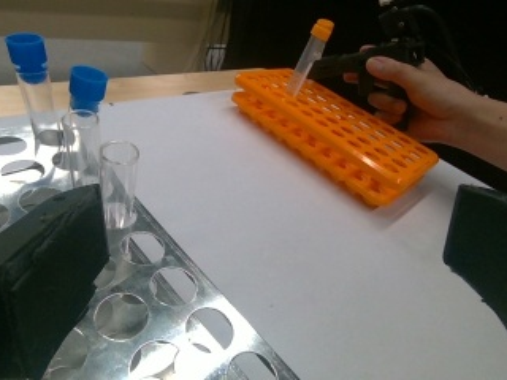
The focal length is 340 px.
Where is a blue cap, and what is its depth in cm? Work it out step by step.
Position in the image: (26, 45)
Endpoints: (12, 61), (44, 53)
Span in pixels = √((44 − 12)² + (61 − 53)²) = 33 px
Actual span ≈ 1.5 cm
Distance = focal length × actual span ÷ span in pixels = 340 × 1.5 ÷ 33 = 15.5 cm
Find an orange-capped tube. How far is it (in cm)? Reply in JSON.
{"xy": [322, 29], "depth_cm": 38.3}
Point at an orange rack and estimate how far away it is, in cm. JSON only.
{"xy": [371, 157], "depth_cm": 35.5}
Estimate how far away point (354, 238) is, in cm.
31.8
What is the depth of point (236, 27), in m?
1.409
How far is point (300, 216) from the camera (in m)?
0.321
